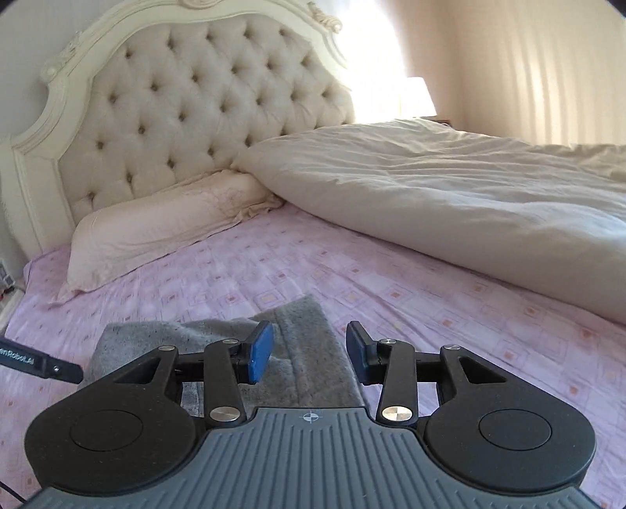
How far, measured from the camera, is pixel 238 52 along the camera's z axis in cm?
85.5

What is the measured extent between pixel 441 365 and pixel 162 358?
87mm

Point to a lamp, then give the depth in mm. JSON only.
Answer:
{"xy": [419, 98], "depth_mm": 1310}

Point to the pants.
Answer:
[301, 325]

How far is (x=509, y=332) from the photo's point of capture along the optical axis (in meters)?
0.232

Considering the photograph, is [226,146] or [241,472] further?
[226,146]

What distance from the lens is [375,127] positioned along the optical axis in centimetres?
88.6

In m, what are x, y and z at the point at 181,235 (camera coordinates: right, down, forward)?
(-0.309, -0.063, 0.647)

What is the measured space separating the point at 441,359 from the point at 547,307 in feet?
0.885

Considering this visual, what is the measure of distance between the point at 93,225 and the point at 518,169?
100.4 centimetres

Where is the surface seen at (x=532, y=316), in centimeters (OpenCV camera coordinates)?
(23.4, 5.7, 23.9)

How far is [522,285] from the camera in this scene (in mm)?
282

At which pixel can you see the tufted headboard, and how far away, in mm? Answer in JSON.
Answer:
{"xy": [176, 118], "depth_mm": 835}

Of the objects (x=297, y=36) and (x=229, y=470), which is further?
(x=297, y=36)

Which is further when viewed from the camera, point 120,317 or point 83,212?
point 83,212

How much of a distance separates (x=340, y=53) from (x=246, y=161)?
79.8 centimetres

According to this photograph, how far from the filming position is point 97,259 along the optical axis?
53.7cm

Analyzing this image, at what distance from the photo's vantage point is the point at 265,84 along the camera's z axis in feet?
3.145

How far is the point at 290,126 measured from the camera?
1.064 meters

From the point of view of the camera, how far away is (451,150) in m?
0.734
